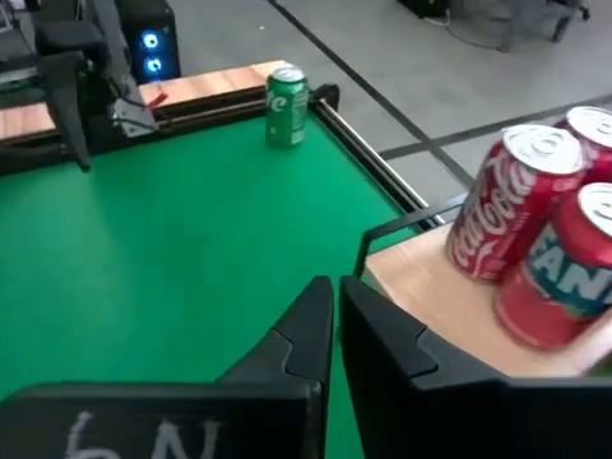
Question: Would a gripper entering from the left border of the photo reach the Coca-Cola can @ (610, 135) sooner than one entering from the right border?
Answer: No.

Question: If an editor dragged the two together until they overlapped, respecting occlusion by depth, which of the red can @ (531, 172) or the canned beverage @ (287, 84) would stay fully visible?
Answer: The red can.

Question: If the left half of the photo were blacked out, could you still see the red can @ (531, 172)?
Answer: Yes.

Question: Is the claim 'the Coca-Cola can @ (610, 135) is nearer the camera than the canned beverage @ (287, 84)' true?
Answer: Yes.

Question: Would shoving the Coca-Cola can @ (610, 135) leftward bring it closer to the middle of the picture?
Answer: Yes.

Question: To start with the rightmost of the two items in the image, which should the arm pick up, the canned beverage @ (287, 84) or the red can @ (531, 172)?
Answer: The red can.

